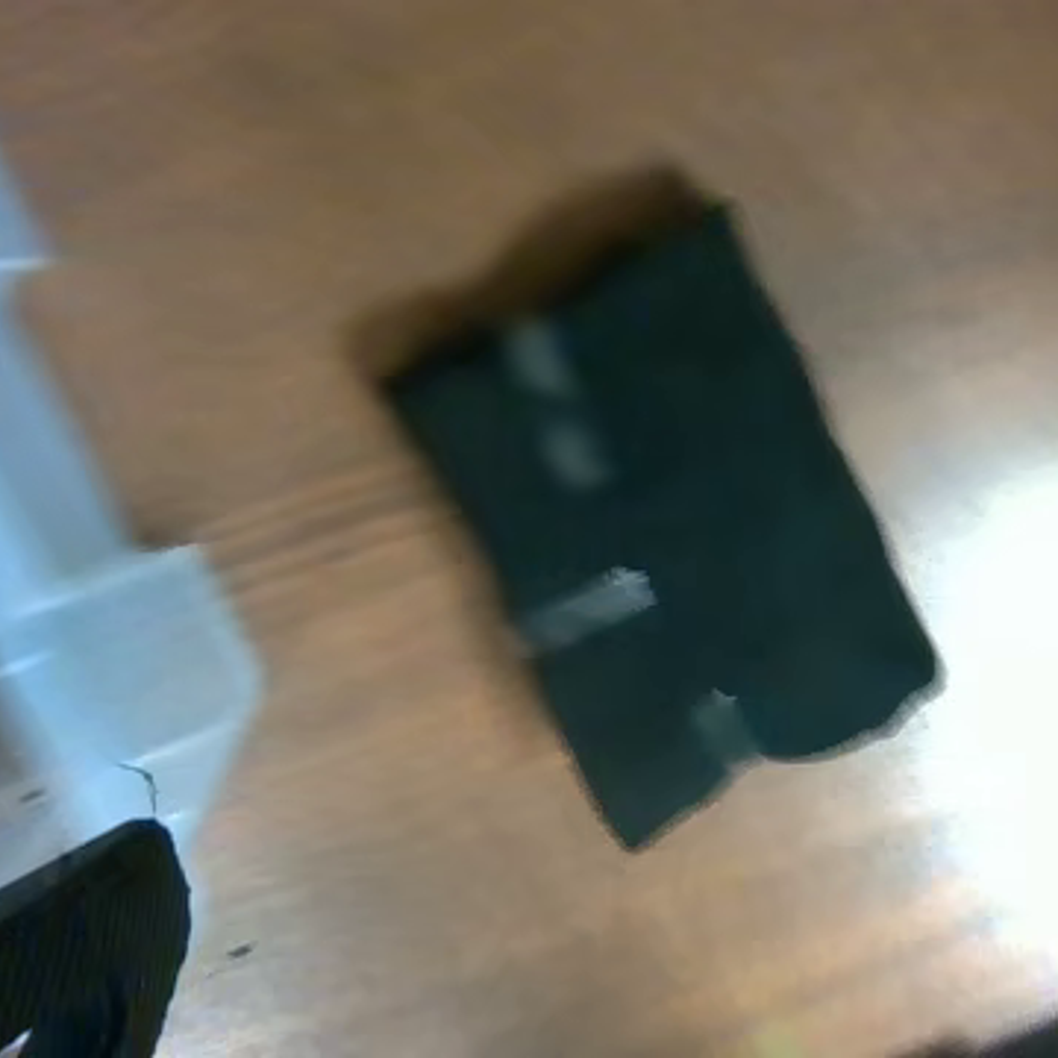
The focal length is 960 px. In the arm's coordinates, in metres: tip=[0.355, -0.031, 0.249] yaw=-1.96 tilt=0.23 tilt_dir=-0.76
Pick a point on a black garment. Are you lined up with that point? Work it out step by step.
Black garment: at (612, 424)
Where the gripper would land: (588, 488)
Gap right in the picture: about 0.008 m
Gap up in the picture: about 0.020 m
Picture right, in the arm's axes = (cos(yaw), sin(yaw)) = (cos(-1.96), sin(-1.96)) = (-0.379, -0.925)
Picture up, in the arm's axes = (-sin(yaw), cos(yaw)) = (0.925, -0.379)
Move = gap right * picture right + gap up * picture up = 0.008 * (-0.379, -0.925) + 0.020 * (0.925, -0.379) = (0.015, -0.015) m
Target = tip + move = (0.355, -0.031) + (0.015, -0.015) = (0.370, -0.046) m
Length of the move = sqrt(0.015^2 + (-0.015)^2) = 0.021 m
Lined up (within 0.02 m)? 0.021 >= 0.02, so no
